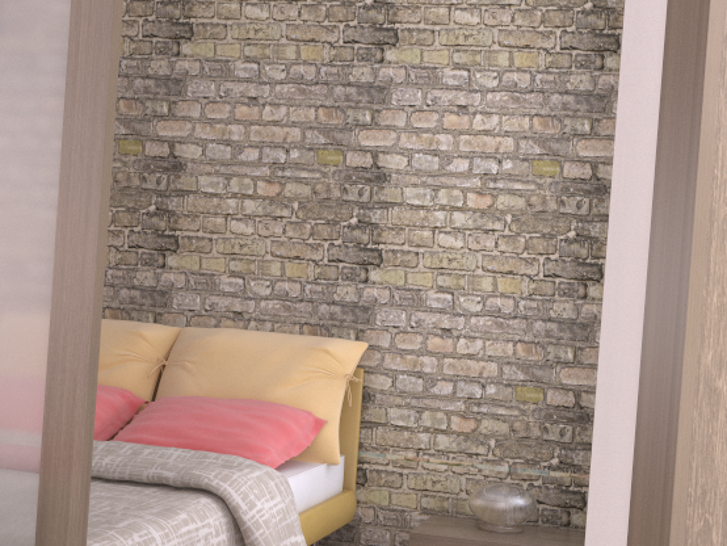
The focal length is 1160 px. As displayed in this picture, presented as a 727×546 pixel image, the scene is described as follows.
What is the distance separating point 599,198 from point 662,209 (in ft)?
10.1

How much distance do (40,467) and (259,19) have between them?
11.0 ft

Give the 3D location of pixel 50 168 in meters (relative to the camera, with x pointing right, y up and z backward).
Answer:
(-0.66, 0.22, -2.57)

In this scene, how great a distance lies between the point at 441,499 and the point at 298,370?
86cm

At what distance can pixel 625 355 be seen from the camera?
211cm

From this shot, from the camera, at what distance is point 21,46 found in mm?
2599

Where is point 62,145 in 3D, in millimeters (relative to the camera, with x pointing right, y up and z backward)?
(-633, 270, -2550)

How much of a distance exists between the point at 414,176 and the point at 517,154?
48 centimetres

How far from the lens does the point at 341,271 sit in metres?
5.35

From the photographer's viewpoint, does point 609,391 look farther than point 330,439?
No

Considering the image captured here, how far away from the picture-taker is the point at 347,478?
17.4 feet

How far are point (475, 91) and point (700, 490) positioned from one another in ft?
11.4

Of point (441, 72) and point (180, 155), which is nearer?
point (441, 72)

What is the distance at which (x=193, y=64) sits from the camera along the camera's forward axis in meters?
5.60

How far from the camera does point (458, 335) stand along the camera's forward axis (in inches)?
204

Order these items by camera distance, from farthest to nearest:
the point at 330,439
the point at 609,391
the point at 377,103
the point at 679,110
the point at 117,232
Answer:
the point at 117,232 → the point at 377,103 → the point at 330,439 → the point at 609,391 → the point at 679,110

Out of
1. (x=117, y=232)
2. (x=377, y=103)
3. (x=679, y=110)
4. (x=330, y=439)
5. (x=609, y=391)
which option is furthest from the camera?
(x=117, y=232)

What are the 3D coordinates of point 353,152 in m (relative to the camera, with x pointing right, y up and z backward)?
(-0.04, 0.55, -5.35)

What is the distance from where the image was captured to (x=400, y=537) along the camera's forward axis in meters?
5.24

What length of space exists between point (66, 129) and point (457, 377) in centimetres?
293

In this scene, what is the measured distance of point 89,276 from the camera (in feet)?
8.27

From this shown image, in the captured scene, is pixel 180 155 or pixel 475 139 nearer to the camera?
pixel 475 139

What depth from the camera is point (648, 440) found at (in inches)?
77.8
